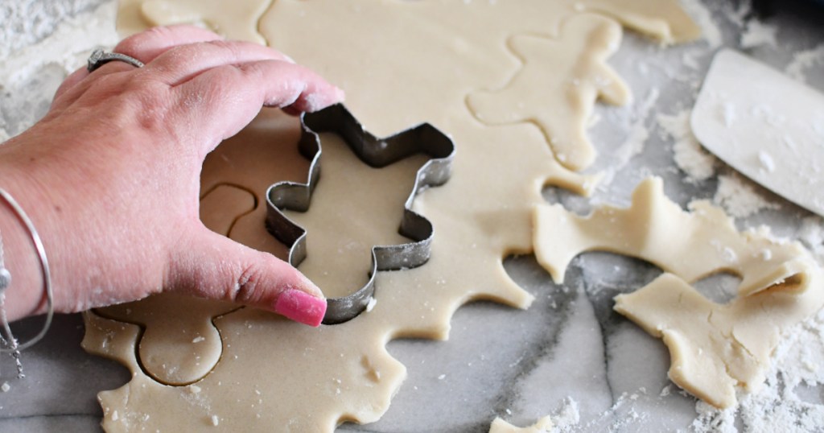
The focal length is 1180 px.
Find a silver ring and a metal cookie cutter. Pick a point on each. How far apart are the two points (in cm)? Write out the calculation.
Silver ring: pixel (108, 58), depth ≈ 39.6 cm
Metal cookie cutter: pixel (373, 158), depth ≈ 42.3 cm
Difference across the image ≈ 9.3 cm
Depth difference = 42.3 - 39.6 = 2.7 cm
Distance = √(difference across the image² + depth difference²) = √(9.3² + 2.7²) = 9.7 cm
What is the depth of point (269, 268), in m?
0.364
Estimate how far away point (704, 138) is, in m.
0.458
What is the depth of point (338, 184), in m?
0.418
